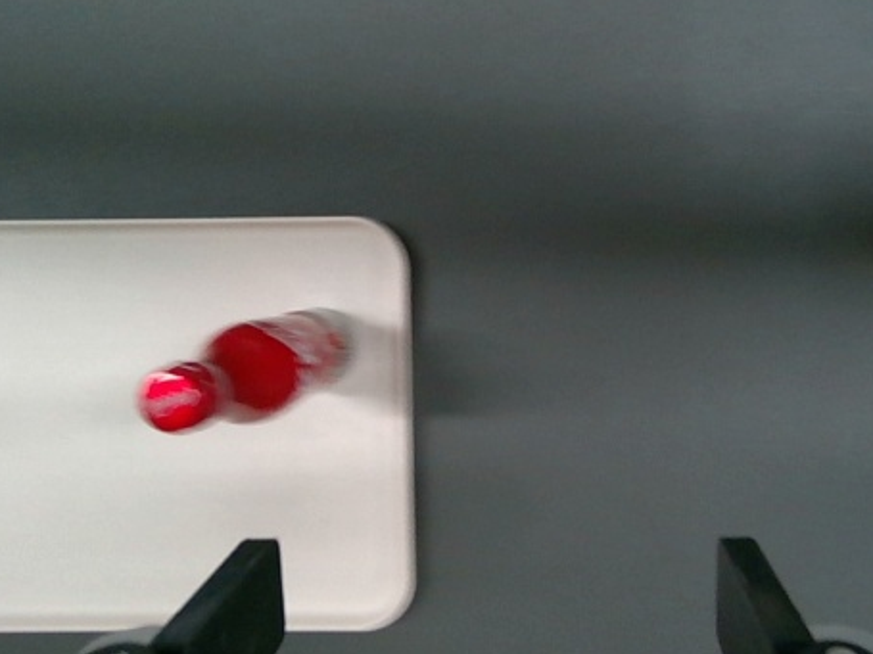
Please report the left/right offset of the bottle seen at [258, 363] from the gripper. Just about 12.1 centimeters to the left.
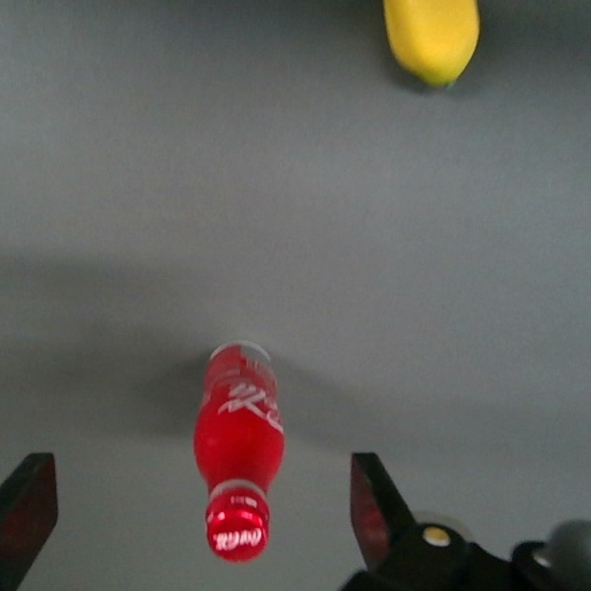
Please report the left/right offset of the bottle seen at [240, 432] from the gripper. Just about 1.4 centimeters to the right.
